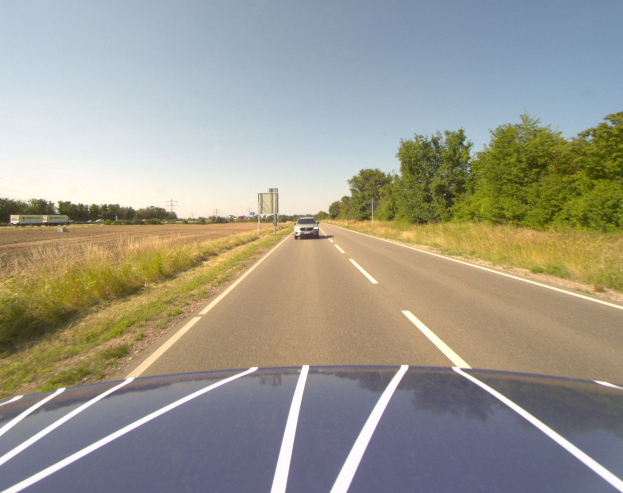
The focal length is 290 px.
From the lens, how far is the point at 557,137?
42.3 feet

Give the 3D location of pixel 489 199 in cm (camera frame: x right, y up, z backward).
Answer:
(877, 236, -1444)

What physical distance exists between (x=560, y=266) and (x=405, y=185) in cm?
1675

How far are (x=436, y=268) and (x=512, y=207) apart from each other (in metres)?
7.00

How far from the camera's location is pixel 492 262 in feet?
32.4

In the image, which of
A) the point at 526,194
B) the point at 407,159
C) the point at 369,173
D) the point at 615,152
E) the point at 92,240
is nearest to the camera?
the point at 615,152

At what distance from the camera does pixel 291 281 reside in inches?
313

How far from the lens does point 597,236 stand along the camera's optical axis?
9534mm

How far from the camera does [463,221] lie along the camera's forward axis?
61.8 ft

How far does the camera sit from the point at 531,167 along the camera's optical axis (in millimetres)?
13534

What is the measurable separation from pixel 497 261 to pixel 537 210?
481 centimetres

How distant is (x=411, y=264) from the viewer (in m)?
10.0

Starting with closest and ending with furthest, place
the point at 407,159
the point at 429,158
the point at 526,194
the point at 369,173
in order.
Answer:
1. the point at 526,194
2. the point at 407,159
3. the point at 429,158
4. the point at 369,173

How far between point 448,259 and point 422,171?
12.4m

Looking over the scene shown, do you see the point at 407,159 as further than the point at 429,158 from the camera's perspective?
No

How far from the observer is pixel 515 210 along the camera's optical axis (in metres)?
13.0

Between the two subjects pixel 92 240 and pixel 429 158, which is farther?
pixel 92 240

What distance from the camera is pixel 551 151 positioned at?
39.2ft

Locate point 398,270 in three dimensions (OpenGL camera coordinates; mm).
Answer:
(2606, -691, -8931)

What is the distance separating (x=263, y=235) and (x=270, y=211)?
243 cm

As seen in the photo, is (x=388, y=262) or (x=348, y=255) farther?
(x=348, y=255)

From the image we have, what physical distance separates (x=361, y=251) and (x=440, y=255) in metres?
3.36

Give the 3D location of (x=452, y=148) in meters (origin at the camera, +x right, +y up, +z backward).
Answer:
(10.40, 7.27, -21.21)
